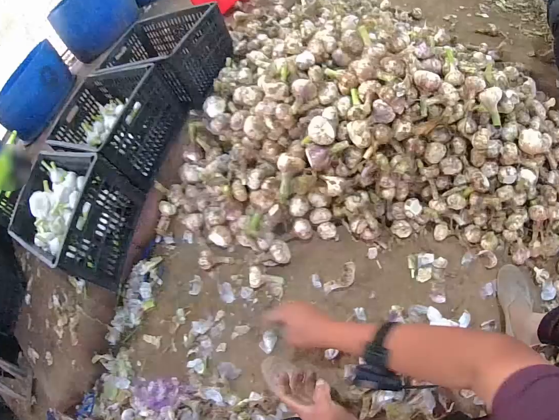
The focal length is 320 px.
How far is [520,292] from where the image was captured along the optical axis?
1.799 ft

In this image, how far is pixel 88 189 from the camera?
2.171 feet

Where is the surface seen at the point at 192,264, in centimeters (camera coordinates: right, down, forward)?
(-25.7, 15.8, 88.4)

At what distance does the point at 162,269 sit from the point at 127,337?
25.5cm

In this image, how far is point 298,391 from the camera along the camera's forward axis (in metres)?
0.39

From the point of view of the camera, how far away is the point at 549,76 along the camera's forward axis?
0.85 m

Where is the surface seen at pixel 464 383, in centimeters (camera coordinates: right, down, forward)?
(18.3, 19.5, 25.7)

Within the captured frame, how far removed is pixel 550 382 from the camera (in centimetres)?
15.4

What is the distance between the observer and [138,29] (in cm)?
98.4

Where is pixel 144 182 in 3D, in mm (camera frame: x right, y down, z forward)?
(-399, -69, 859)

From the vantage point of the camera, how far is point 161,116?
0.87 m

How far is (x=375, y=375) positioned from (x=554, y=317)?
396mm

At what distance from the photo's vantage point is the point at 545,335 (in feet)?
1.38

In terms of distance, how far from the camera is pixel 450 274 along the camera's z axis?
682 millimetres
